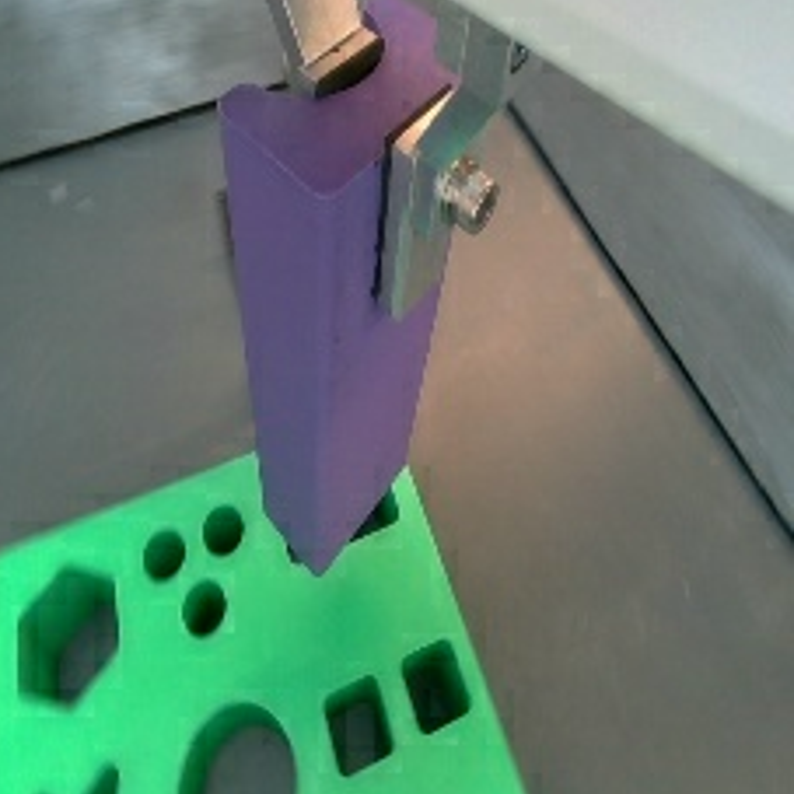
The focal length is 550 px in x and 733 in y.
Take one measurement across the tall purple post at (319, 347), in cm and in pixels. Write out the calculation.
Actual span ≈ 14.2 cm
Edges: (307, 560), (335, 96)
Apparent span = √((335 - 307)² + (560 - 96)²) = 465 px
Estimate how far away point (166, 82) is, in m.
0.518
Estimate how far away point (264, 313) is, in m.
0.151
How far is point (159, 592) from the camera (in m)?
0.276
